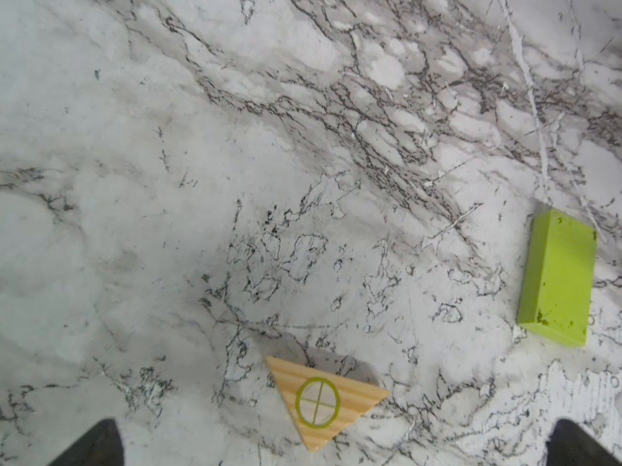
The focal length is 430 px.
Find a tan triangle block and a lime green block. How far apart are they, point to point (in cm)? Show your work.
Tan triangle block: at (359, 395), depth ≈ 18.0 cm
Lime green block: at (555, 296), depth ≈ 21.5 cm
Gap across the image ≈ 10.5 cm
Depth gap = 21.5 − 18.0 = 3.5 cm
Straight-line distance = √(gap across the image² + depth gap²) = √(10.5² + 3.5²) = 11.1 cm
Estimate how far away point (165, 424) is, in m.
0.172
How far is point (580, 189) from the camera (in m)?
0.258
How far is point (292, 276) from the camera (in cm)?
20.2
